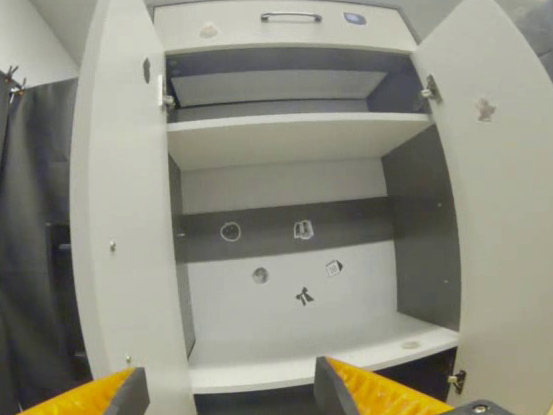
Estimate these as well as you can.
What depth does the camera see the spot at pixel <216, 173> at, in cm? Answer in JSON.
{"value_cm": 73.8}
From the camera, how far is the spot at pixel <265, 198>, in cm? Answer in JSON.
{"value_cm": 74.9}
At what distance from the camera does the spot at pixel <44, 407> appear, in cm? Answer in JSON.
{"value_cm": 7.7}
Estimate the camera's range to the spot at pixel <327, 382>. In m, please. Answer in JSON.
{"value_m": 0.130}
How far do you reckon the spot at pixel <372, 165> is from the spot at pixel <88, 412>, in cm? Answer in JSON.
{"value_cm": 79.2}
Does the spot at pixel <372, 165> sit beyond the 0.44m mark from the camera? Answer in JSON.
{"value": true}
